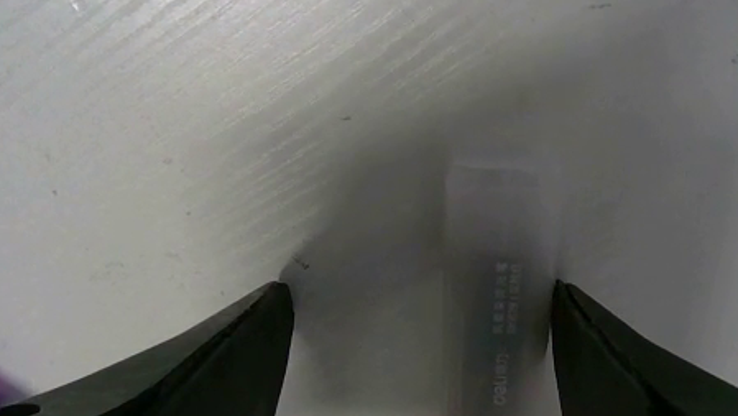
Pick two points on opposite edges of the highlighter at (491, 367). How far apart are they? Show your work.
Real size: about 2.3 cm
Edges: (444, 367), (544, 369)
Apparent size = sqrt((544 - 444)^2 + (369 - 367)^2) = 100 px
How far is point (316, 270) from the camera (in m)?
0.146
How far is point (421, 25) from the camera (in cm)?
12.2
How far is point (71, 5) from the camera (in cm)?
12.0
